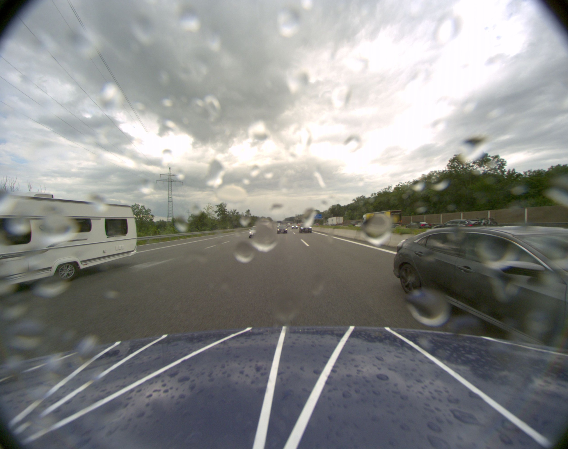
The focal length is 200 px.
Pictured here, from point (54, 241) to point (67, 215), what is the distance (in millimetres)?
844

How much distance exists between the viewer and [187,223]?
44.2 m

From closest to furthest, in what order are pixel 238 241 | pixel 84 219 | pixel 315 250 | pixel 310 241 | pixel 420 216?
1. pixel 84 219
2. pixel 315 250
3. pixel 310 241
4. pixel 238 241
5. pixel 420 216

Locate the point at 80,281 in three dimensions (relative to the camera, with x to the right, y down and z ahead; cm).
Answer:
(-650, 174, 634)

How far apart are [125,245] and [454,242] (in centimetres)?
1107

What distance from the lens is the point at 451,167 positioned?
44.2 meters

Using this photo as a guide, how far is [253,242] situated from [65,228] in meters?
13.2

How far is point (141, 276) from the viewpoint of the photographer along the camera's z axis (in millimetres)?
7034

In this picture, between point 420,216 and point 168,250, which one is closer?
point 168,250

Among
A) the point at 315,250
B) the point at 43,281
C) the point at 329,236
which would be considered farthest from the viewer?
the point at 329,236

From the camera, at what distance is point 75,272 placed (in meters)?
6.23

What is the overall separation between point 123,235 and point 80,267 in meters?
2.08

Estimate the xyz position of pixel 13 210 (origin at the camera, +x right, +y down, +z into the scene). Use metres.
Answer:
(-6.61, -0.39, 4.86)

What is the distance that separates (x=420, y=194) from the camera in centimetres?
5788

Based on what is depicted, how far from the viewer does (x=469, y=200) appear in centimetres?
4227

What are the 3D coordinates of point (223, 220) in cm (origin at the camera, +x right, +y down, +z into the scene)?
(-2464, -241, 7937)

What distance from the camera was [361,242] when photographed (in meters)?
16.0

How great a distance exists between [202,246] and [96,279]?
9.98 metres

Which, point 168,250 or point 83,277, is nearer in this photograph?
point 83,277

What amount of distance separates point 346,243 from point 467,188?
163 ft

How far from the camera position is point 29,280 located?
5.09m

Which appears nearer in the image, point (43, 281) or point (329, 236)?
point (43, 281)

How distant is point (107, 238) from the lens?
24.1 feet
